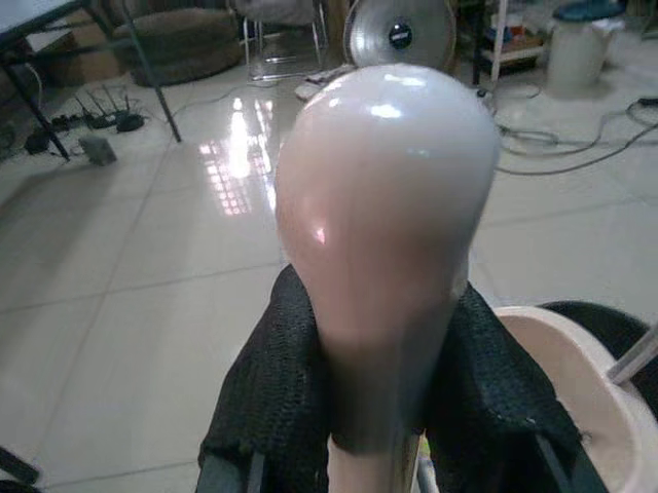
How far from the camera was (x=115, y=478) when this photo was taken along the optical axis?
0.78 meters

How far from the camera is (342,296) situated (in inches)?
2.24

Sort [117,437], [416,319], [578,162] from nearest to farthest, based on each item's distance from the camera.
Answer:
[416,319], [117,437], [578,162]

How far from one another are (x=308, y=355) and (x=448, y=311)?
0.02 meters

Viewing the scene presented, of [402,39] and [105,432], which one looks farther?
[402,39]

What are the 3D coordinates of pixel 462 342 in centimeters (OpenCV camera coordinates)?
(2.0, 1.4, 6.4)

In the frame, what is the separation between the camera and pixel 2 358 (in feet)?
3.31

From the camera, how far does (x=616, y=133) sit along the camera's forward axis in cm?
130.7

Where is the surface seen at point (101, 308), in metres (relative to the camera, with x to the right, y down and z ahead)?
(-0.601, 0.155, 1.078)

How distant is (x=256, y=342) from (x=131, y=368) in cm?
99.3

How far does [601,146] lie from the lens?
1.27 metres

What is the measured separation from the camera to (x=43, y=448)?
0.83m

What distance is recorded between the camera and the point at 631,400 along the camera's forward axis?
349 mm

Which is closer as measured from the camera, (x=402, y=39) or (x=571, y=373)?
(x=571, y=373)

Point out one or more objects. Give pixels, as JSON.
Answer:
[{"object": "broom handle", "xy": [386, 205]}]

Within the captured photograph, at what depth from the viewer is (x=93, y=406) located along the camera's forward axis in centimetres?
87.4

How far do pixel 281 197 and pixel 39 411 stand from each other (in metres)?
1.09

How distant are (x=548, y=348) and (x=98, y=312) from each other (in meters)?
1.05
